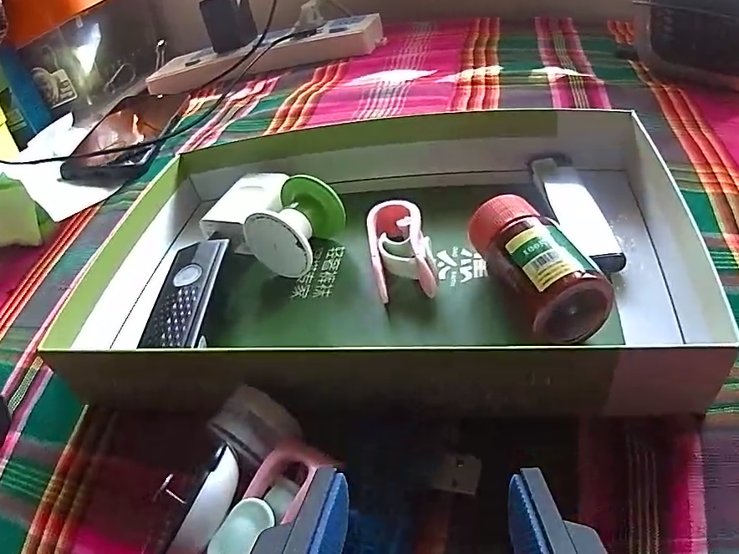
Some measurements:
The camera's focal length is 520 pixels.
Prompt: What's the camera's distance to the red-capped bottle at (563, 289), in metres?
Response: about 0.150 metres

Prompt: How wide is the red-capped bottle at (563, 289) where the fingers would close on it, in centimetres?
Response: about 2.5 centimetres

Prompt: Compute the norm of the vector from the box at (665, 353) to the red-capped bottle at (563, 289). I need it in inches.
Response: about 1.5 inches

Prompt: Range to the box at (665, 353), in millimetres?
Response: about 127 millimetres

